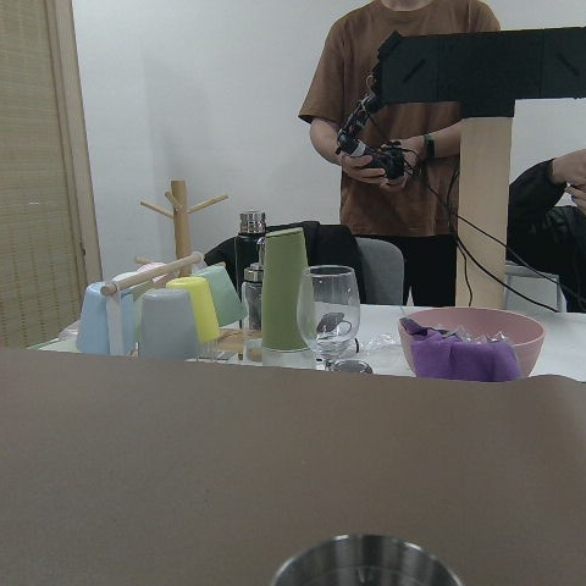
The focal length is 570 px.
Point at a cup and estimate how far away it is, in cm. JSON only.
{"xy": [167, 330], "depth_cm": 70.1}
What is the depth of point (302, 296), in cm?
65.2
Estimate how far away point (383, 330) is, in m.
1.09
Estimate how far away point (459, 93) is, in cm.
107.5
